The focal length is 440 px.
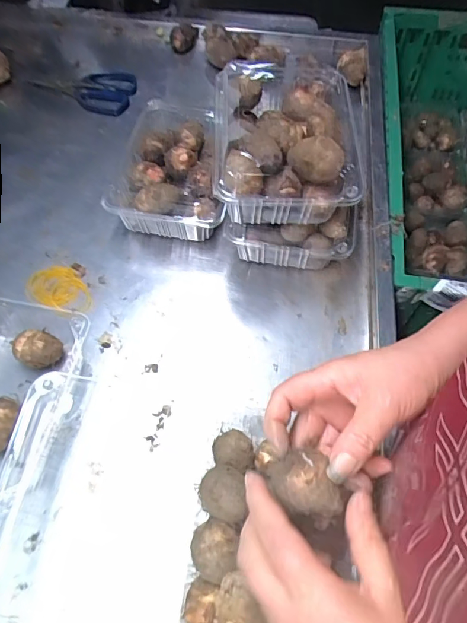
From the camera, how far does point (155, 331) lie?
0.452 metres

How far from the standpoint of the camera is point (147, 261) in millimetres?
490

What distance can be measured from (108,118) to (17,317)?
0.308 meters

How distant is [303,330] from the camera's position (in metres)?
0.452

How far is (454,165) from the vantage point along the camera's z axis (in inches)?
30.32

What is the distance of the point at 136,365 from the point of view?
0.430 metres

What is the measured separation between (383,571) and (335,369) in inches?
4.49

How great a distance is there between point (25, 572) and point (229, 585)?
0.582 ft

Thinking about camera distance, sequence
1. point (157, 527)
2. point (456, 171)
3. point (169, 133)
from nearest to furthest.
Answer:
1. point (157, 527)
2. point (169, 133)
3. point (456, 171)

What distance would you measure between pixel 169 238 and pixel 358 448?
12.88 inches

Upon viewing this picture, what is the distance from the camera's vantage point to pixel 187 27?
643 mm

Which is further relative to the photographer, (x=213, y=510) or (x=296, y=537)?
(x=213, y=510)

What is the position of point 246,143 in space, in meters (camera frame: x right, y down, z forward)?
(0.011, -0.147, 0.382)

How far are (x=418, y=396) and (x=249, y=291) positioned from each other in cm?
23.8

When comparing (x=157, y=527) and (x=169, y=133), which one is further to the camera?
(x=169, y=133)

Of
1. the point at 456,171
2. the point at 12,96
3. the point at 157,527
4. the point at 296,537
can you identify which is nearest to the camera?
the point at 296,537

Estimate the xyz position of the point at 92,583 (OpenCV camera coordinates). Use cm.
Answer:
(-11.3, 21.7, 34.9)

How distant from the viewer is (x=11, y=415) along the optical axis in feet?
1.234

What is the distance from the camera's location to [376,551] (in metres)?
0.235

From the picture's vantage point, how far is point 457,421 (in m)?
0.217

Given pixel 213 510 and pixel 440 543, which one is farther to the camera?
pixel 213 510

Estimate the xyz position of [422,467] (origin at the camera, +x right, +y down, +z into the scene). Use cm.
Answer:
(10.6, 8.8, 24.6)

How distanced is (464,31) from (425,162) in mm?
211
